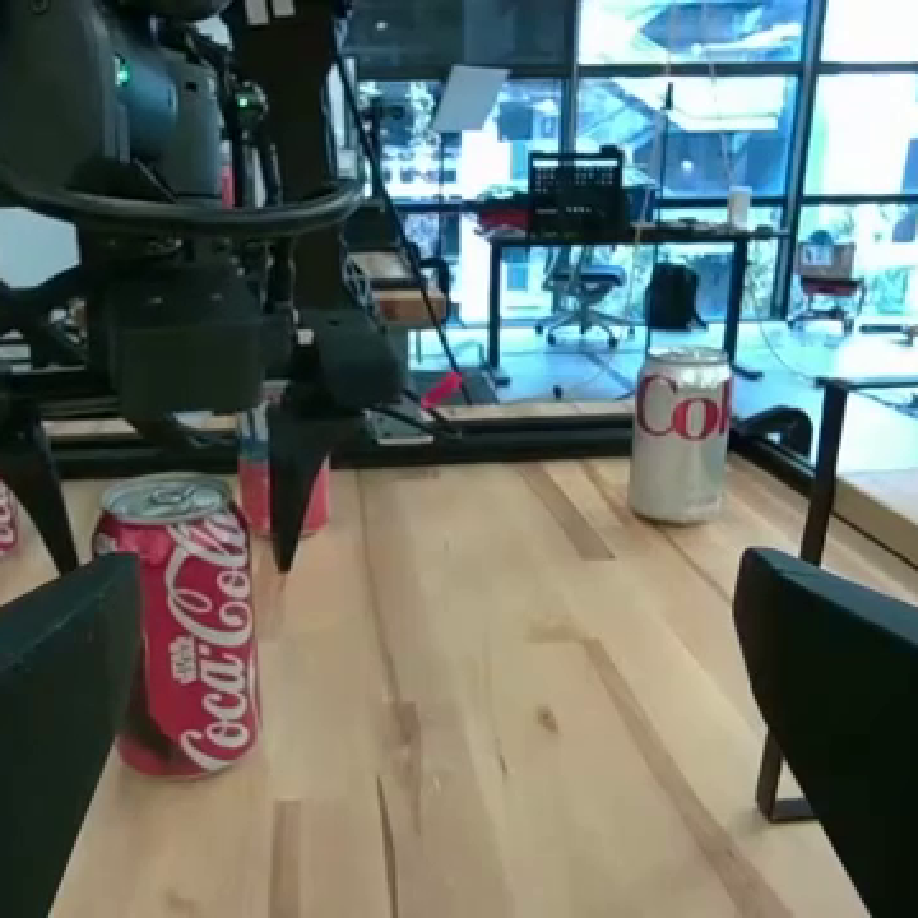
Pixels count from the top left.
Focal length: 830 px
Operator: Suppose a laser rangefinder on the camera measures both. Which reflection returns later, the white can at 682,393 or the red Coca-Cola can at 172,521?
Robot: the white can
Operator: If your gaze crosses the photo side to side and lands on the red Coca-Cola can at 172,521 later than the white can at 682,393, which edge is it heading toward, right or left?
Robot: left
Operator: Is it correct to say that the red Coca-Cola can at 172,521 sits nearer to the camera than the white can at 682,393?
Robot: yes
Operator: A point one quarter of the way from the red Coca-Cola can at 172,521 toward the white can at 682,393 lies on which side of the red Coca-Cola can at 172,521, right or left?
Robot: right
